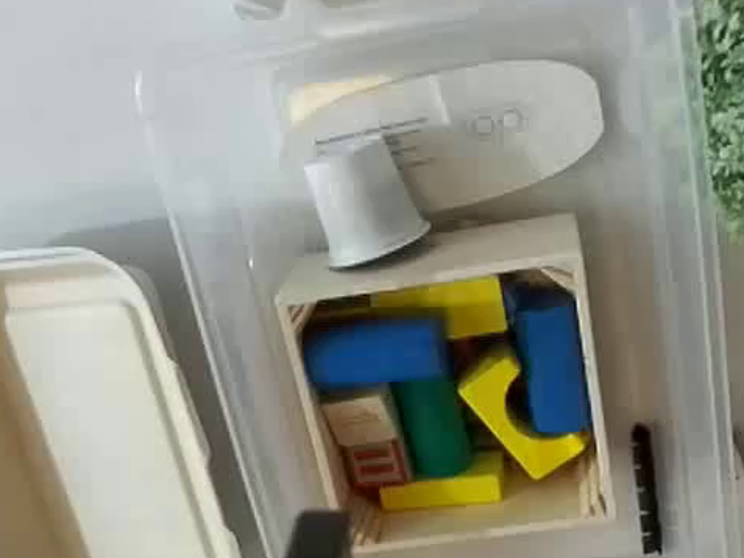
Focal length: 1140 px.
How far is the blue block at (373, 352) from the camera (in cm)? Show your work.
Real size ≈ 6.4 cm
Edge pixels: (305, 358), (448, 346)
Size in pixels = √((448 - 305)² + (358 - 346)²) = 144 px
Depth = focal length × real size / size in pixels = 1140 × 6.4 / 144 = 50.7 cm
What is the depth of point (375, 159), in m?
0.49
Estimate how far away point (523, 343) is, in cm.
52.7
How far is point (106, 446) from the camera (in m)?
0.58
